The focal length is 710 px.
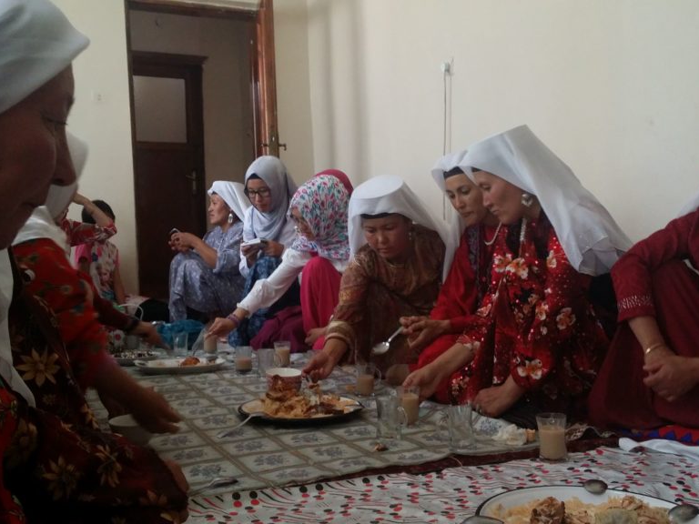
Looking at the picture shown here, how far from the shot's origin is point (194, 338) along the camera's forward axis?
12.0 feet

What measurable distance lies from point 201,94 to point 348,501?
6822 millimetres

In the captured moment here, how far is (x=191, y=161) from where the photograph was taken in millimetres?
7762

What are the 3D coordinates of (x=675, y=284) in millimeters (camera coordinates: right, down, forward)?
(945, 65, 2036)

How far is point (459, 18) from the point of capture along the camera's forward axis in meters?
3.71

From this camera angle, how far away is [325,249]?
3768 mm

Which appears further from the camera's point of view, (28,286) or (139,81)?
(139,81)

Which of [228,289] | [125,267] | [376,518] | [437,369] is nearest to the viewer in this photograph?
[376,518]

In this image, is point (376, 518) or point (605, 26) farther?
point (605, 26)

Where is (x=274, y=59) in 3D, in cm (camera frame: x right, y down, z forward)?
(-60, -163, 570)

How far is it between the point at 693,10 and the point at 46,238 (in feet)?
7.03

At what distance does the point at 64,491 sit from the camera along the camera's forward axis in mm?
791

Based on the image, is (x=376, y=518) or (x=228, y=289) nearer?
(x=376, y=518)

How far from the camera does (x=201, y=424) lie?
213 cm

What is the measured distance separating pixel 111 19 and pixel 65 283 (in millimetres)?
4712

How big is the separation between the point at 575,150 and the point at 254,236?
7.82ft

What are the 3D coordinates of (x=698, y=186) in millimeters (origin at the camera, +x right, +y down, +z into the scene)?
(1181, -257, 2378)

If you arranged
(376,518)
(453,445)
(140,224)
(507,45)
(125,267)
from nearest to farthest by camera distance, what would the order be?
1. (376,518)
2. (453,445)
3. (507,45)
4. (125,267)
5. (140,224)

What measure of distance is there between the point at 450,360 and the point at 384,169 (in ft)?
8.47

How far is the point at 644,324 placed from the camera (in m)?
2.01

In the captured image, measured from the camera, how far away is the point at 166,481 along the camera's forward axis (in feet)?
2.94

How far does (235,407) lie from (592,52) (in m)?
1.94

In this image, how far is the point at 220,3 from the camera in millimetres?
5826
